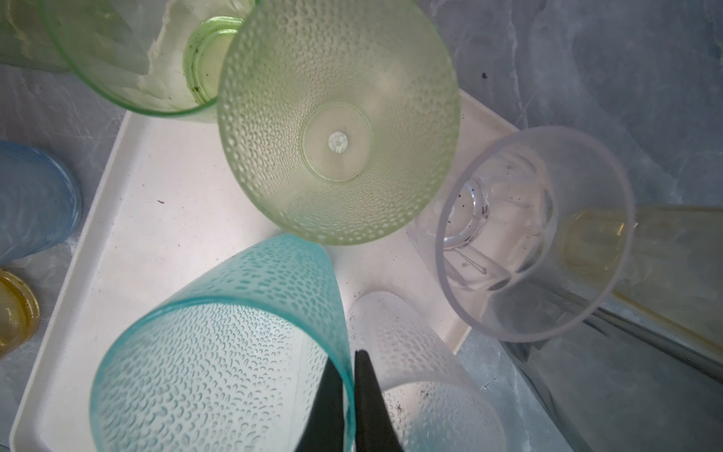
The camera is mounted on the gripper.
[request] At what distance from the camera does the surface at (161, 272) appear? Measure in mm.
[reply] Looks like 183 millimeters.
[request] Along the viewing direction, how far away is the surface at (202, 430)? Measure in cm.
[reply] About 10 centimeters from the camera.
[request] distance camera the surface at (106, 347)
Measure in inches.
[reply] Somewhere near 7 inches.
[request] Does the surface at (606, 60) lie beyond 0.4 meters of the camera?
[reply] no
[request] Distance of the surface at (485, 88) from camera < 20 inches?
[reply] yes
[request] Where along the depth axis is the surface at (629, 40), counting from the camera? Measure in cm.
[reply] Approximately 18 centimeters.
